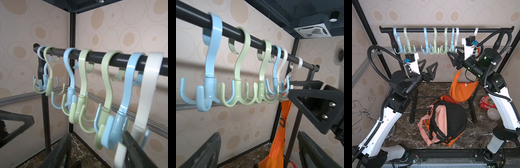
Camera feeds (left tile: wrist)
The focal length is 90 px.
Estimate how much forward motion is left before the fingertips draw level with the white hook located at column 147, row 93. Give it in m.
0.017 meters

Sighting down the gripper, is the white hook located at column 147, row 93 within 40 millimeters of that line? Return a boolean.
false

